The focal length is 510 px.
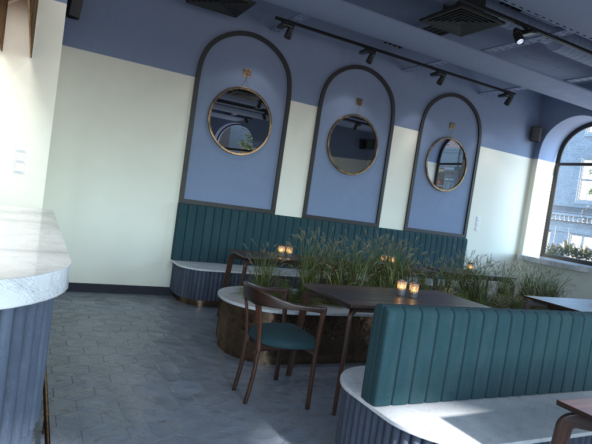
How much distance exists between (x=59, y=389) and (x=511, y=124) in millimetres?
7966

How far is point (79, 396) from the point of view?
319cm

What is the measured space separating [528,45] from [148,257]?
573 centimetres

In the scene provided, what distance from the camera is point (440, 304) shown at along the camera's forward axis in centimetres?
398

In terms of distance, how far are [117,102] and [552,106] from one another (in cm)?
707

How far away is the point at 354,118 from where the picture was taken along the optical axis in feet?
23.8

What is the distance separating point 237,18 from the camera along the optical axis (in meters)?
6.35

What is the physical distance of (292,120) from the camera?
22.4 feet

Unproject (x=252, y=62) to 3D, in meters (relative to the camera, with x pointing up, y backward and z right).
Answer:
(2.02, -6.50, -0.55)

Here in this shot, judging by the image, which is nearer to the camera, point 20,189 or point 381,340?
point 381,340

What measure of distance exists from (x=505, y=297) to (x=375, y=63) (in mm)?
3662

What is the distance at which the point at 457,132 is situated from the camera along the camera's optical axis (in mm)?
8159

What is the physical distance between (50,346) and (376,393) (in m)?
2.74

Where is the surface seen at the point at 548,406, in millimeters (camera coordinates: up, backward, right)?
(-1045, -2909, 1432)

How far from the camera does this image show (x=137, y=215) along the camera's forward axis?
6.06 metres

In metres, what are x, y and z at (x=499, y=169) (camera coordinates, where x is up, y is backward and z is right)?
(0.89, -8.66, 3.44)

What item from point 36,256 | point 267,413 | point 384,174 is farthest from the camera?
point 384,174

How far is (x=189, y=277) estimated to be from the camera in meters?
5.93

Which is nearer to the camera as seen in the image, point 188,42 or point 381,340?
point 381,340

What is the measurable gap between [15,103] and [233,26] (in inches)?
123

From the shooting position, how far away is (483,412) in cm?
266

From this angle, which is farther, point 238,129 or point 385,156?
point 385,156

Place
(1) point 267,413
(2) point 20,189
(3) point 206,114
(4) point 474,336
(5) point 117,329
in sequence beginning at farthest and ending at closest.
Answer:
(3) point 206,114 → (5) point 117,329 → (2) point 20,189 → (1) point 267,413 → (4) point 474,336
